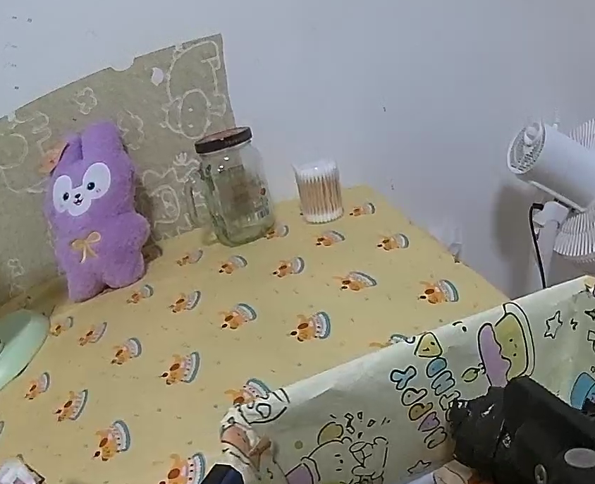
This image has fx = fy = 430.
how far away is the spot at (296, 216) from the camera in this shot Approximately 0.610 metres
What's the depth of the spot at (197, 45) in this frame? Approximately 0.564 metres
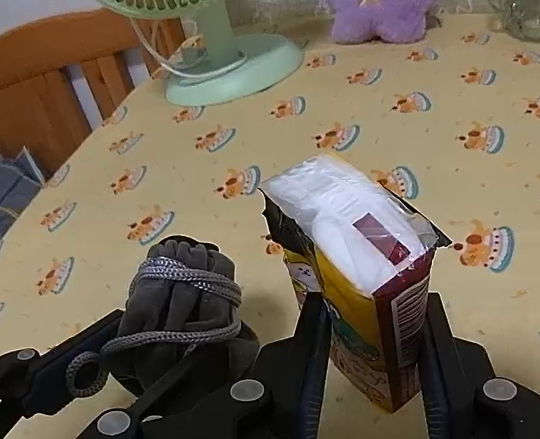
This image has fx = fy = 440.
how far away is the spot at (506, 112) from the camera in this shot Approximately 0.317 metres
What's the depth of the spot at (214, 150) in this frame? Approximately 0.383 metres
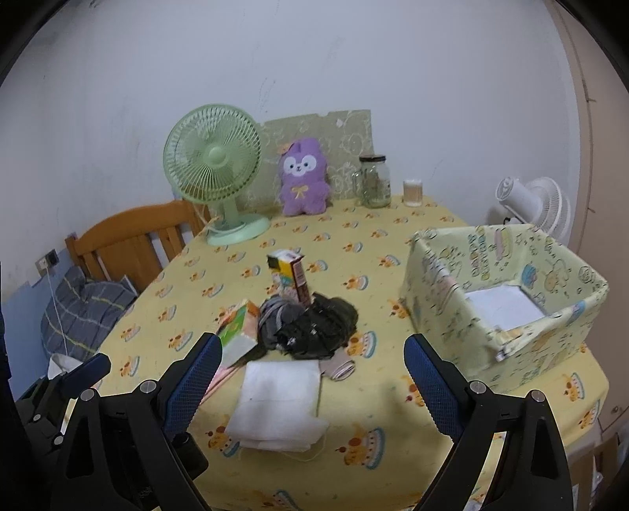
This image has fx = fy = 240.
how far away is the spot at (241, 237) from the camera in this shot Approximately 0.552 metres
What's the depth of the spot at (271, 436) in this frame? Approximately 0.145 metres
